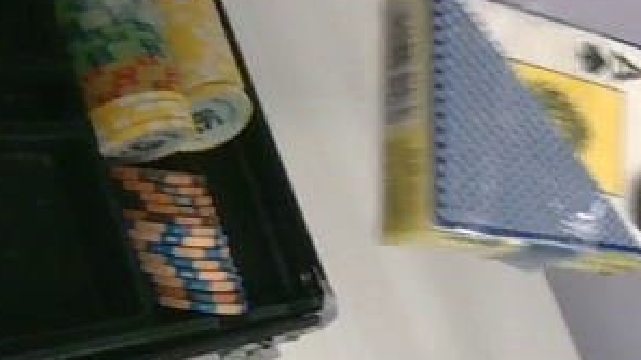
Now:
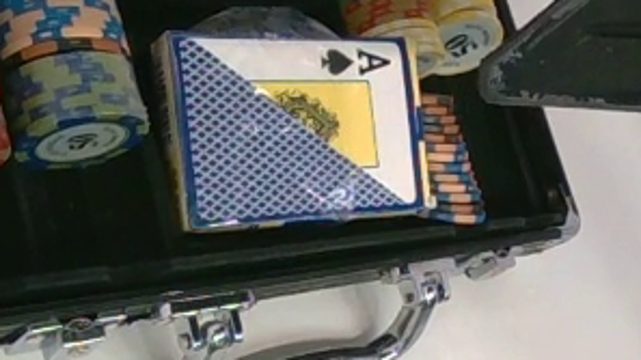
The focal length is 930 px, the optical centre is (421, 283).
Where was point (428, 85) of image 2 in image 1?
[175, 162]
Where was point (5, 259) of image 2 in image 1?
out of view
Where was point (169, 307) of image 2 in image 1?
out of view
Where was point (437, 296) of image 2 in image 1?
out of view
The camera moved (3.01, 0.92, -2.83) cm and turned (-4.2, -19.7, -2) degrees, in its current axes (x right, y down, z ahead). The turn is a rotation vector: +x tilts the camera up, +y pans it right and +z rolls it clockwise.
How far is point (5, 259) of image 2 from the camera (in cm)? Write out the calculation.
In image 1: out of view, so can't triangulate
Depth ≈ 25.7 cm
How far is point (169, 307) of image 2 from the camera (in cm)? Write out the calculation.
In image 1: out of view, so can't triangulate
Depth ≈ 27.4 cm
